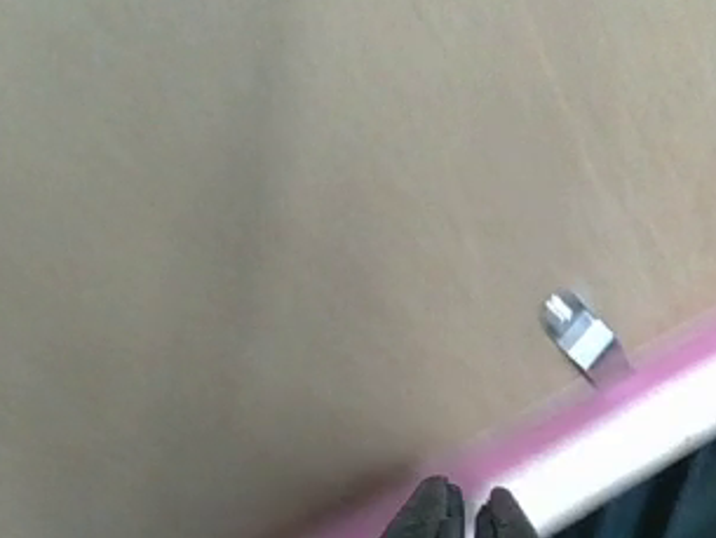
How far from the point at x=160, y=132 is the point at x=296, y=301 (meters)?
0.030 m.

The point at x=181, y=297 is how far from the camera (meters)?
0.136 m.

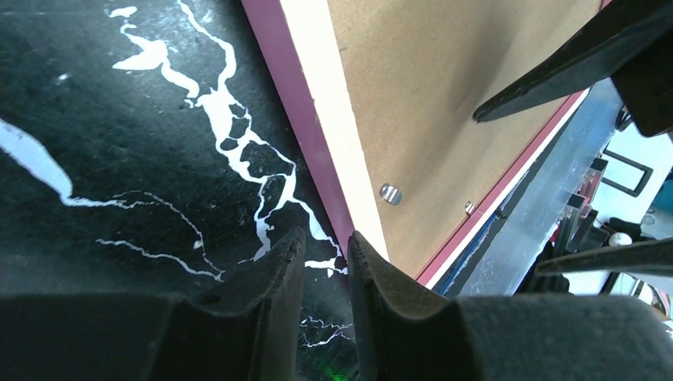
How far from the point at x=426, y=44 is the point at x=103, y=278 (meters)?
0.152 m.

The point at x=426, y=44 is how far from the camera (meters)?
0.150 m.

